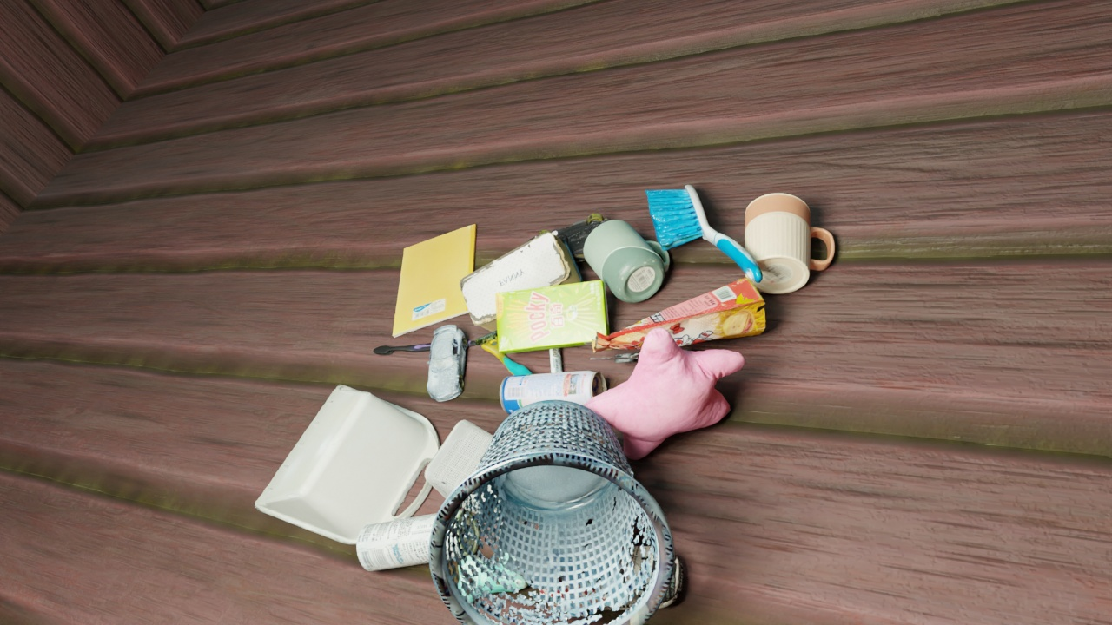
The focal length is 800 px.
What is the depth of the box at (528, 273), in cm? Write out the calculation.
Opposite edges: (467, 310), (569, 251)
True span across the line of sight ≈ 17.3 cm
Span in pixels = √((569 − 467)² + (310 − 251)²) = 118 px
Distance from the camera = focal length × true span / span in pixels = 800 × 17.3 / 118 = 117.3 cm
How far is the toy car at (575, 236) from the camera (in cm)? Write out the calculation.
Opposite edges: (566, 247), (602, 215)
True span across the line of sight ≈ 7.3 cm
Span in pixels = √((602 − 566)² + (247 − 215)²) = 48 px
Distance from the camera = focal length × true span / span in pixels = 800 × 7.3 / 48 = 121.7 cm
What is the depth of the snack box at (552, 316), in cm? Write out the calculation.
Opposite edges: (496, 325), (607, 310)
True span across the line of sight ≈ 15.5 cm
Span in pixels = √((607 − 496)² + (325 − 310)²) = 112 px
Distance from the camera = focal length × true span / span in pixels = 800 × 15.5 / 112 = 110.7 cm
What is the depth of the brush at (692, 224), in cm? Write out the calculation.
Opposite edges: (678, 189), (757, 283)
True span across the line of sight ≈ 16.6 cm
Span in pixels = √((757 − 678)² + (283 − 189)²) = 123 px
Distance from the camera = focal length × true span / span in pixels = 800 × 16.6 / 123 = 108.0 cm
